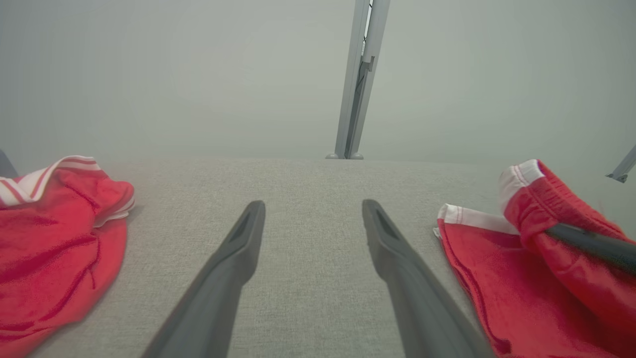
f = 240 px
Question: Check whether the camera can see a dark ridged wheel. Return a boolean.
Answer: false

Question: Less than 140 millimeters from the camera: is that where point [365, 268] is? Return a boolean.
Answer: false

Question: What's the distance from my viewpoint to the garment at [497, 278] in mm? Write null for anything that's not in the picture.
Answer: 214

